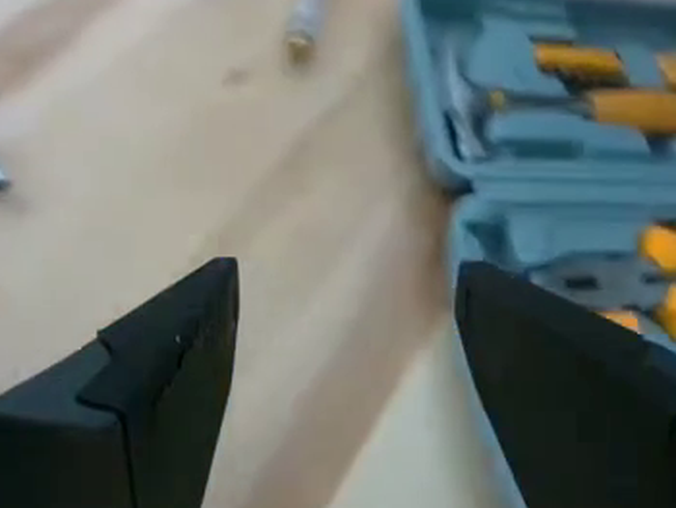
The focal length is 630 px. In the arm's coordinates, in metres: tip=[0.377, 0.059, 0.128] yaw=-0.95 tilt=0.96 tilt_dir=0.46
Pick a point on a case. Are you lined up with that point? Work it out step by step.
Case: at (574, 182)
Going straight down, the gripper lands at: (252, 439)
Gap right in the image ≈ 0.134 m
Gap up in the image ≈ 0.105 m
Image right, in the arm's axes = (cos(yaw), sin(yaw)) = (cos(-0.95), sin(-0.95)) = (0.582, -0.813)
Image up, in the arm's axes = (-sin(yaw), cos(yaw)) = (0.813, 0.582)
Move = gap right × image right + gap up × image up = 0.134 × (0.582, -0.813) + 0.105 × (0.813, 0.582) = (0.163, -0.048) m
New position = tip + move = (0.377, 0.059) + (0.163, -0.048) = (0.540, 0.011) m
Distance to move = √(0.163² + (-0.048)²) = 0.170 m
Lined up (within 0.02 m)? 0.170 ≥ 0.02, so no
